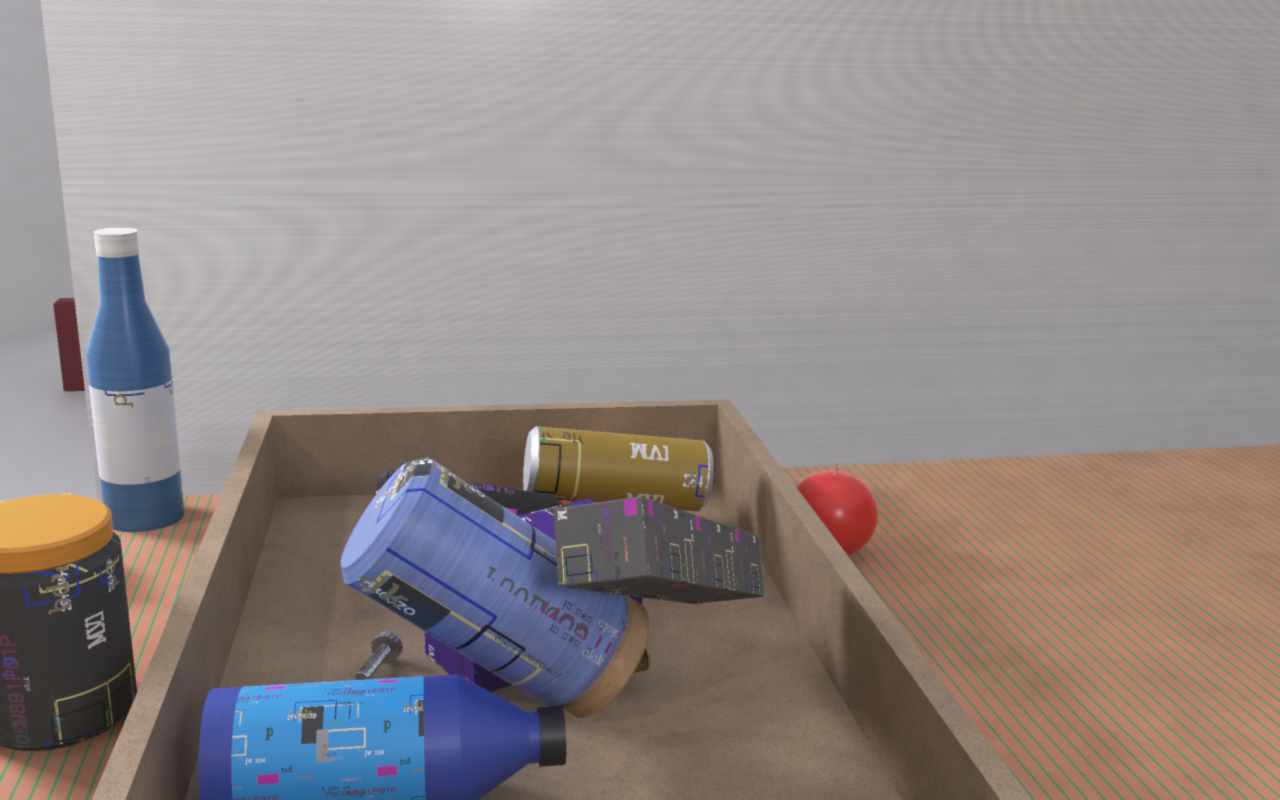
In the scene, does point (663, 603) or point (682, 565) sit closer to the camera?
point (682, 565)

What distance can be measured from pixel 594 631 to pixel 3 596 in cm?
31.1

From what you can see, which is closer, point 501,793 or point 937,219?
point 501,793

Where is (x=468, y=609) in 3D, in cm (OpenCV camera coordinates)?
(-8.5, 10.4, 61.3)

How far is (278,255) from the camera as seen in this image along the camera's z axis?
4.400 feet

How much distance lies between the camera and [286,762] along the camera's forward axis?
59.1cm

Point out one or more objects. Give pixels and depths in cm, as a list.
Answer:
- box (655, 553): 58.7 cm

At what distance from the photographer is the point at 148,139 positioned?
4.202 feet

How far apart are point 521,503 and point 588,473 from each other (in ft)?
0.19

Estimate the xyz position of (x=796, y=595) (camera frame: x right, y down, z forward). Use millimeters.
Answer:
(107, 133, 845)

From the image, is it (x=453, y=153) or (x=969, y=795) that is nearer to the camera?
(x=969, y=795)

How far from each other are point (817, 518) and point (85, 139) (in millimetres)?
884

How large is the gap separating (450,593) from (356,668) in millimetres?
197

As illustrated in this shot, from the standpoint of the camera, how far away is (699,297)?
4.752 ft

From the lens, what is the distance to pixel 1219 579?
93.5 centimetres

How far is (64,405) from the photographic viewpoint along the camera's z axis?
335.5 cm

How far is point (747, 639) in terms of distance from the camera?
32.31 inches

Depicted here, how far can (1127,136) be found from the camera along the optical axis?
1.49 metres
